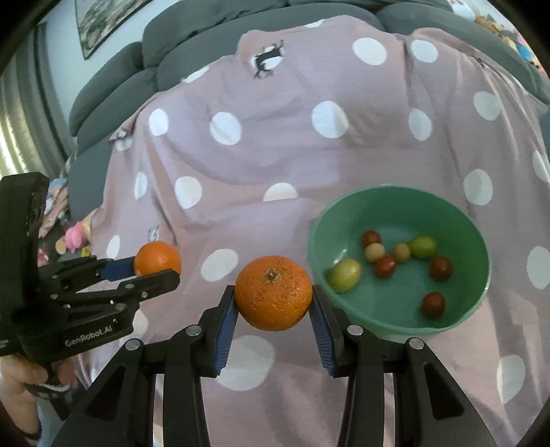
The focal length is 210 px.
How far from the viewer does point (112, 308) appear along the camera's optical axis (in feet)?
0.292

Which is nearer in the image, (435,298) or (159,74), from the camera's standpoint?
(435,298)

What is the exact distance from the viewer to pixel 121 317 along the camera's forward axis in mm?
88

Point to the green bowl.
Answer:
(457,213)

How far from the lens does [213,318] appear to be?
8.6 centimetres

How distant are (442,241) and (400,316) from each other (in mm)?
117

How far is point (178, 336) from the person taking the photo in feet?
0.231

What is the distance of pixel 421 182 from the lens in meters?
0.327

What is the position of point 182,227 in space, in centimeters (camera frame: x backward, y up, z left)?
(-41.0, 1.5, 18.9)

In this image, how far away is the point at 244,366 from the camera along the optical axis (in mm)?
173

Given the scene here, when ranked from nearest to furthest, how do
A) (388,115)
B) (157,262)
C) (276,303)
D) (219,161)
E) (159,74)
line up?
1. (276,303)
2. (157,262)
3. (388,115)
4. (219,161)
5. (159,74)

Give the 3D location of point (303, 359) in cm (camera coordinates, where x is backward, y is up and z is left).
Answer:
(-16.3, -11.1, -2.6)

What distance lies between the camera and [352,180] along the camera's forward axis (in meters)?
0.380

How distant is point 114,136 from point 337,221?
65.2 centimetres

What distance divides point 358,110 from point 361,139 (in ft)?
0.182

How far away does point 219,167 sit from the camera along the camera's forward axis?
0.413 metres

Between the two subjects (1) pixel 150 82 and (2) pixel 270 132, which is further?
(1) pixel 150 82

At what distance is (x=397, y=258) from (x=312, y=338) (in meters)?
0.154

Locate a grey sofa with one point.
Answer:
(213, 31)
